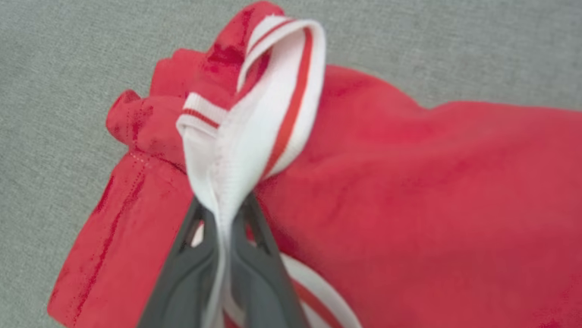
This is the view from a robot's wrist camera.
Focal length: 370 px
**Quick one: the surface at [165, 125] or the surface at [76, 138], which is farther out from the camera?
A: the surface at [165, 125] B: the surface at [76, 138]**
B

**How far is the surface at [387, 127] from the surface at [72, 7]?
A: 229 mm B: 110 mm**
A

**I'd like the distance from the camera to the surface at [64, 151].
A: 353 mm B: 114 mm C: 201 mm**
C

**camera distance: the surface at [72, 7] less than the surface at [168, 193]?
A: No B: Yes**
A

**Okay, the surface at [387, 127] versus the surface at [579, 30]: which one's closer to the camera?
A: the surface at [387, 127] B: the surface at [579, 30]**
A

